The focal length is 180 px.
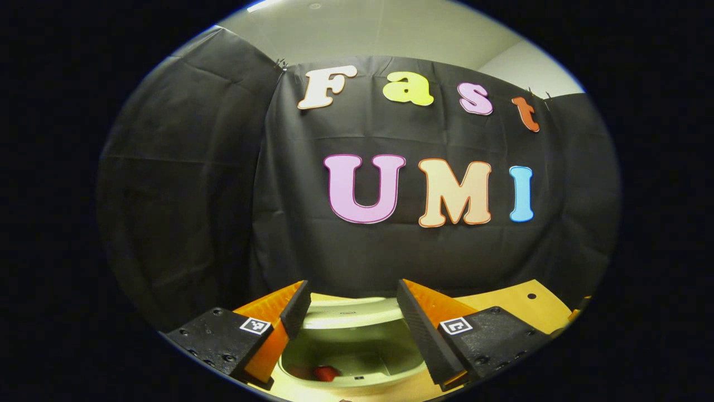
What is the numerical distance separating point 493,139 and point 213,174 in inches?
43.41

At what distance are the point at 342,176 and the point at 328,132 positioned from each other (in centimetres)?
22.0

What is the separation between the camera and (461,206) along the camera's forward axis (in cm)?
60.9

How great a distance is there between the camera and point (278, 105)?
26.23 inches

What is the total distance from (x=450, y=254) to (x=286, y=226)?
0.716 meters

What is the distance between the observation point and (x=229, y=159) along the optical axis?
498mm

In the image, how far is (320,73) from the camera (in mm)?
629

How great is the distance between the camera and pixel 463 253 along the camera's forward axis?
2.032ft

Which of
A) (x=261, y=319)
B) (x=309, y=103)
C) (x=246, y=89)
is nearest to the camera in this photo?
(x=261, y=319)

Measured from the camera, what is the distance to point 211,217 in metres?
0.436

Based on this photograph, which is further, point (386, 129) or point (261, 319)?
point (386, 129)

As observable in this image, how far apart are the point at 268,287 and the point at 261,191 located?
0.541 m

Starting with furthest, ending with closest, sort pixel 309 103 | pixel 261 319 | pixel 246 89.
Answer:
pixel 309 103 → pixel 246 89 → pixel 261 319

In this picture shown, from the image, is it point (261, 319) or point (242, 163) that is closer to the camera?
point (261, 319)

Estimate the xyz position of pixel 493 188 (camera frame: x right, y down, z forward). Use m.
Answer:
(0.574, -0.069, 0.578)

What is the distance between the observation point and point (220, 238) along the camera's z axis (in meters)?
0.479

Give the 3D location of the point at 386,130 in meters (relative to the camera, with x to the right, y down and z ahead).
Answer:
(0.116, -0.318, 0.624)

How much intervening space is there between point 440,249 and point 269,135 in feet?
3.068

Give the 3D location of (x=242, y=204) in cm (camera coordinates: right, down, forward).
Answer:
(-46.6, 0.8, 61.4)

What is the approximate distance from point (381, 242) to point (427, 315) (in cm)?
59.0

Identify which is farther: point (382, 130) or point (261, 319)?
point (382, 130)

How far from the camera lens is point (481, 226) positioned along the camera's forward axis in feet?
1.963

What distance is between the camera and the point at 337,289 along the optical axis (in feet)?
2.336
